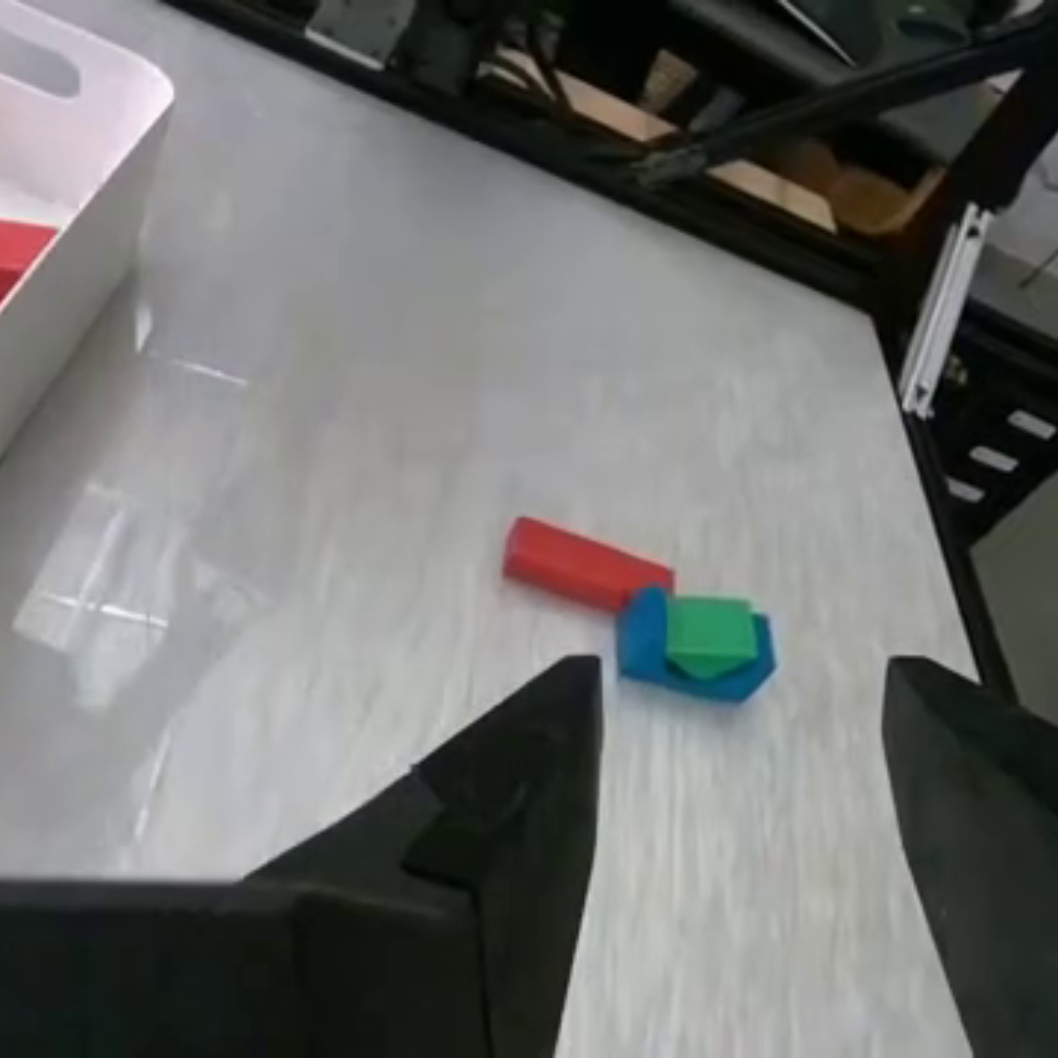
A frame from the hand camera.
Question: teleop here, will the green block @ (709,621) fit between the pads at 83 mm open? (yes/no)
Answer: yes

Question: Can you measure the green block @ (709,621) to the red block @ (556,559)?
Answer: The green block @ (709,621) and the red block @ (556,559) sit about 69 mm from each other.

